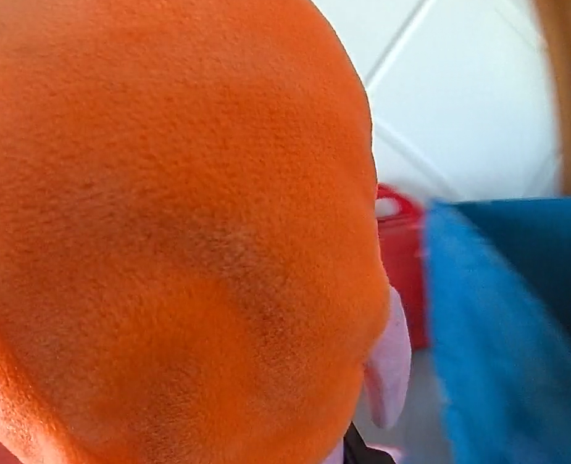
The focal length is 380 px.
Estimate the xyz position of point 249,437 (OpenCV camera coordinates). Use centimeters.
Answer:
(-0.5, 3.4, 5.6)

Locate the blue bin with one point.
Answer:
[546,387]

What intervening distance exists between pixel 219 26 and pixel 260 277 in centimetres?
3.8

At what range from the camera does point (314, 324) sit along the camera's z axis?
60 mm

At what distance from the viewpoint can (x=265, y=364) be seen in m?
0.058

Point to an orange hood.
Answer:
(126,239)

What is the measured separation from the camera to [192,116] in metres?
0.048

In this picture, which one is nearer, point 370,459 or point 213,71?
point 213,71

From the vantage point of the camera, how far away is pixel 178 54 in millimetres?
48

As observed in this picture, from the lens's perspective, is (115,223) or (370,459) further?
(370,459)

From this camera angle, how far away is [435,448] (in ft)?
1.325

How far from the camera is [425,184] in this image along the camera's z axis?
72.7cm

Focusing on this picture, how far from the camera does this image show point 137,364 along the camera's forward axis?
48mm

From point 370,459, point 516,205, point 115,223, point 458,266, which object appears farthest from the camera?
point 516,205

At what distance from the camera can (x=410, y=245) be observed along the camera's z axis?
592mm

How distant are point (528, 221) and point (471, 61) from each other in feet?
1.200

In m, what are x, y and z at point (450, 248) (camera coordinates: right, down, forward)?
(0.143, 0.009, 0.307)

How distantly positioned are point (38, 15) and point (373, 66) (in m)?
0.714

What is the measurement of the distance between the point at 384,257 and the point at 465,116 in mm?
358
